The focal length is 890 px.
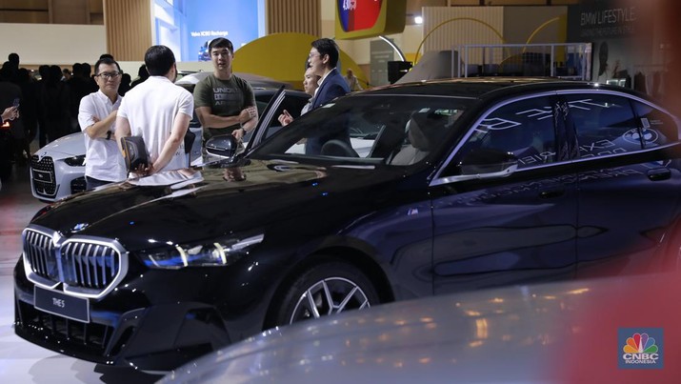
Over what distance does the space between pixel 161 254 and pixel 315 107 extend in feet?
7.55

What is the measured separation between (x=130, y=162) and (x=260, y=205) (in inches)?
60.7

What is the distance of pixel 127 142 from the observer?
4824 millimetres

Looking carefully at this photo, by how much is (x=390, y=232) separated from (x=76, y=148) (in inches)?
199

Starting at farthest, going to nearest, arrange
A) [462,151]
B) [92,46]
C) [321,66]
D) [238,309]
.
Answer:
[92,46] > [321,66] > [462,151] > [238,309]

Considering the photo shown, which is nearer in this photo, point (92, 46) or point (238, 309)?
point (238, 309)

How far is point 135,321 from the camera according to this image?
10.7 ft

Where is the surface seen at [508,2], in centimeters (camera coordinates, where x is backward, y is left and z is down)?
(-2353, -443, -501)

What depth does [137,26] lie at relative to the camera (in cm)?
1966

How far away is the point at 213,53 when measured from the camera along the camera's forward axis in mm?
6355

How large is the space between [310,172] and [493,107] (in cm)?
92

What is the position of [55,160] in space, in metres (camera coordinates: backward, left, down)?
(-7.84, 2.51, -0.28)

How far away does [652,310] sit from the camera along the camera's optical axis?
6.27 feet

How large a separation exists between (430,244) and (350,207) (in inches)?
15.7

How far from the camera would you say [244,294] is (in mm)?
3279

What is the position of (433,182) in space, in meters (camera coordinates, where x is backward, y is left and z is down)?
(-3.82, -0.40, -0.04)

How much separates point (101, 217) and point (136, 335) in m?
0.58

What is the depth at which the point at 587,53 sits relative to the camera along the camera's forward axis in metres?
10.3

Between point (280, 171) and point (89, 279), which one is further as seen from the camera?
point (280, 171)

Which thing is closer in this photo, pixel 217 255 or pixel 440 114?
pixel 217 255

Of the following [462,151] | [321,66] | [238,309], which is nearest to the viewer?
[238,309]

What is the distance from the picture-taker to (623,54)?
1108 cm

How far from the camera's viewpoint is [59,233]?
362 centimetres
